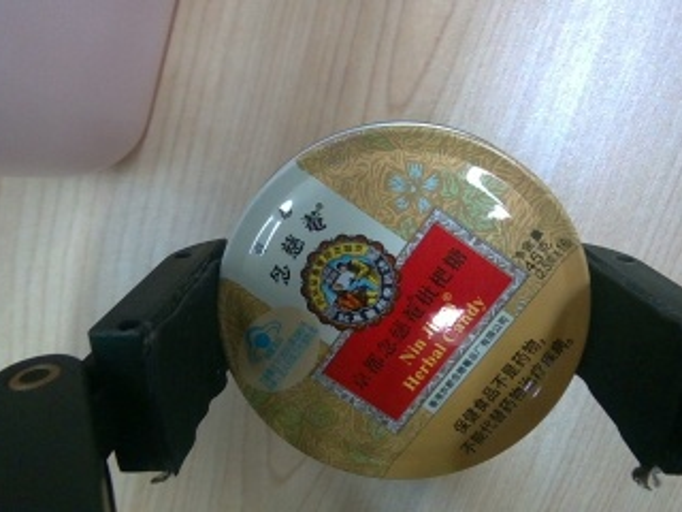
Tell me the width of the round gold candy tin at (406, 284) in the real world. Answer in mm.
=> 68 millimetres
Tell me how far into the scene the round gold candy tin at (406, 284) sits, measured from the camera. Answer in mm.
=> 82 millimetres
